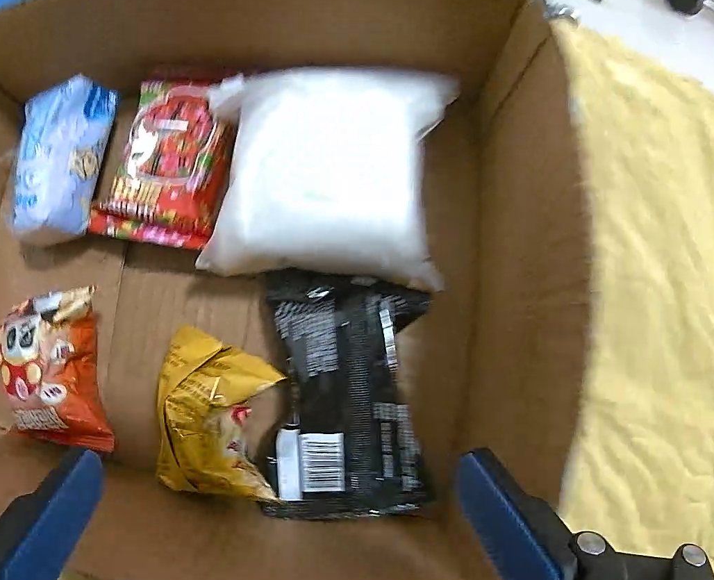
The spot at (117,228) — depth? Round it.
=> I'd say 19 centimetres.
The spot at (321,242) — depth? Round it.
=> I'd say 17 centimetres.
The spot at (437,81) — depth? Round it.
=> I'd say 19 centimetres.
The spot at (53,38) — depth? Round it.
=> I'd say 17 centimetres.
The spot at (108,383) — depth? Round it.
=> I'd say 20 centimetres.
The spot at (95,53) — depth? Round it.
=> I'd say 19 centimetres.
